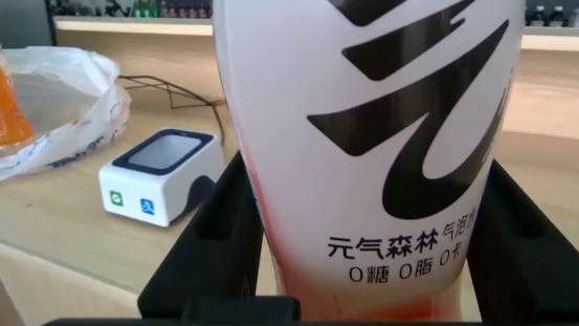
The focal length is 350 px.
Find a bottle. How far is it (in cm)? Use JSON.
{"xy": [369, 178], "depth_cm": 6.7}
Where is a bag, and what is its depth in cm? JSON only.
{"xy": [73, 101], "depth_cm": 61.8}
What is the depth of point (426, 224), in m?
0.074
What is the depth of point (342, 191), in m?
0.068
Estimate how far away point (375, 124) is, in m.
0.062
